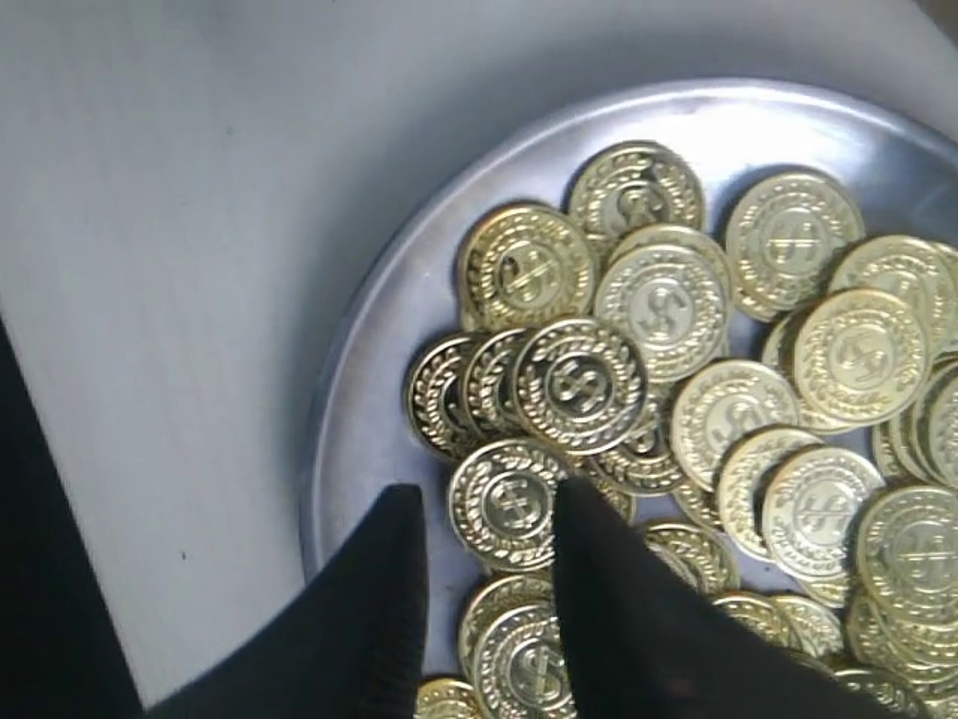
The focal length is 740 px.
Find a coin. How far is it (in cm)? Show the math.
Position in the image: (580, 382)
Edge pixels: (518, 353), (640, 414)
Apparent size = sqrt((640 - 518)^2 + (414 - 353)^2) = 136 px
Real size: about 3.4 cm
Distance from the camera = focal length * real size / apparent size = 740 * 3.4 / 136 = 18.5 cm
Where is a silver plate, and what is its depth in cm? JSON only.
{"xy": [740, 131], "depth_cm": 18.3}
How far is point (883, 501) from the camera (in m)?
0.187
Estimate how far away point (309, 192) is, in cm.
18.7
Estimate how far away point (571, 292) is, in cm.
18.4
